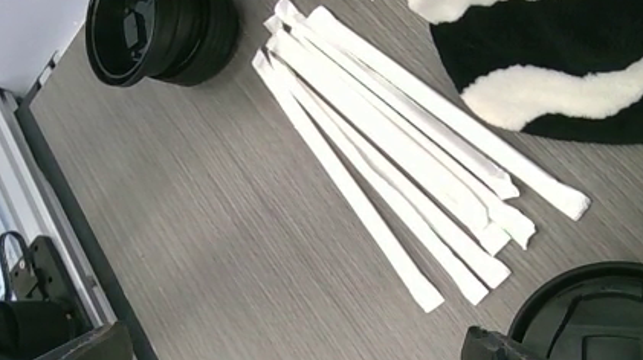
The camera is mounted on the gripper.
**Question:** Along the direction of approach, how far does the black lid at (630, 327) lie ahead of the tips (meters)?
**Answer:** 0.047 metres

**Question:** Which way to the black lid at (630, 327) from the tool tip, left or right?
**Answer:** right

